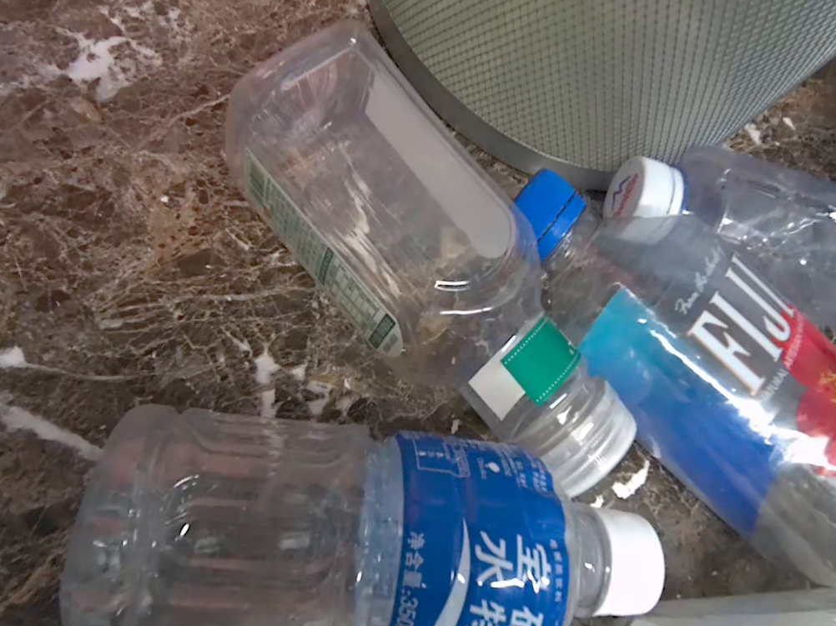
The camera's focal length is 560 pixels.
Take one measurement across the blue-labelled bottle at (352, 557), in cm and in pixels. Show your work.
Physical span: about 16.0 cm
Edges: (73, 532), (661, 585)
Span in pixels = sqrt((661 - 73)^2 + (585 - 532)^2) = 590 px
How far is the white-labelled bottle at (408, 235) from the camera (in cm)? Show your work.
Physical span: about 16.0 cm
Edges: (263, 62), (606, 472)
Span in pixels = sqrt((606 - 263)^2 + (472 - 62)^2) = 535 px
Distance from the camera = focal length * physical span / span in pixels = 560 * 16.0 / 535 = 16.7 cm
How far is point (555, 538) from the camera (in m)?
0.150
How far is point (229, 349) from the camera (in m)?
0.202
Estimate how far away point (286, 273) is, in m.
0.216
